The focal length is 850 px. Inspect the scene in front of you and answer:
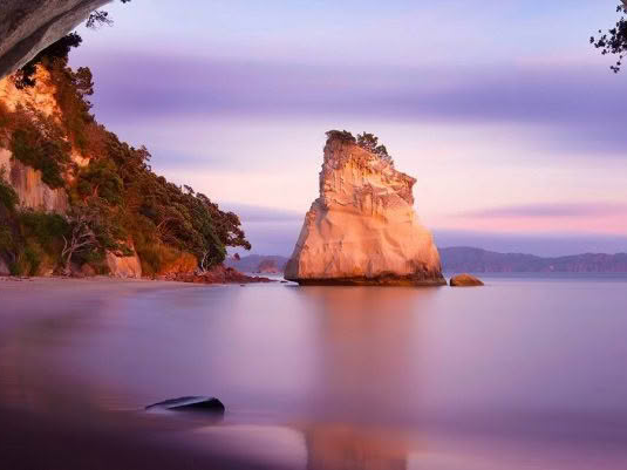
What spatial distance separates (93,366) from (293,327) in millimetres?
10126

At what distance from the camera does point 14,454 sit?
4.50m

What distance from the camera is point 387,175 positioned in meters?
59.1

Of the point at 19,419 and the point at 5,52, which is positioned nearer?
the point at 19,419

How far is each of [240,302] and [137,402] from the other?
2261 cm

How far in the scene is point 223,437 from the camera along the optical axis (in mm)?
5646

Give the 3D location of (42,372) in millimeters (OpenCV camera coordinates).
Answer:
(-2642, 1340, 8345)

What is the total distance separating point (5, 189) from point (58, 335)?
24959 mm

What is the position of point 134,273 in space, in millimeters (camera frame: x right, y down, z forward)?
(-10155, 2195, 48279)

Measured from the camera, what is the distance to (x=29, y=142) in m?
39.7

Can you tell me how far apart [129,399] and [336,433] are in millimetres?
1862

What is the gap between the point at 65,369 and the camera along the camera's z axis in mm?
8764

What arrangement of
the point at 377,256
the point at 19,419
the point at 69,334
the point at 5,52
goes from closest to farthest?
the point at 19,419
the point at 5,52
the point at 69,334
the point at 377,256

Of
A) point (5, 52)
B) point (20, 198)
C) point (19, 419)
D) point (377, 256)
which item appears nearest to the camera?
point (19, 419)

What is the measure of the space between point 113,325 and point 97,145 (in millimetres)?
36186

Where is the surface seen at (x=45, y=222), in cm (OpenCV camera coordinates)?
(-1190, -57, 3792)

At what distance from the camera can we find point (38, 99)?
42.5 m

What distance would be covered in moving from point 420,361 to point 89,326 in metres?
5.79

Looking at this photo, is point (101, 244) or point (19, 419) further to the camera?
point (101, 244)

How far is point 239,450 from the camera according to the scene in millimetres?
5271

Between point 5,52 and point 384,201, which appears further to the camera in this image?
point 384,201

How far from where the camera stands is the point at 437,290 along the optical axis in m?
50.7

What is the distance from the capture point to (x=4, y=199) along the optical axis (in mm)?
35228
